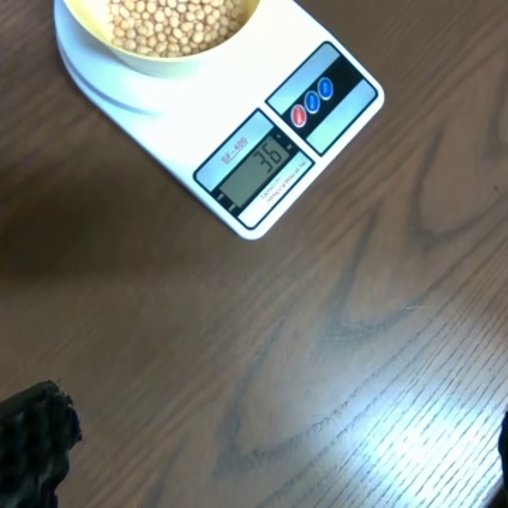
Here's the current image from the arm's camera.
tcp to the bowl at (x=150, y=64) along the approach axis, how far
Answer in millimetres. Still 213 mm.
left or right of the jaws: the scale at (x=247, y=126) Confirmed: left.
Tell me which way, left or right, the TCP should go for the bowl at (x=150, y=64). Confirmed: left.
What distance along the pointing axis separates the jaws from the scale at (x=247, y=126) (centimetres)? About 25.1 cm.
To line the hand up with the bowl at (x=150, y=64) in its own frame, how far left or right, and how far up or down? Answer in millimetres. Move the gripper 82 mm left and 55 mm up.
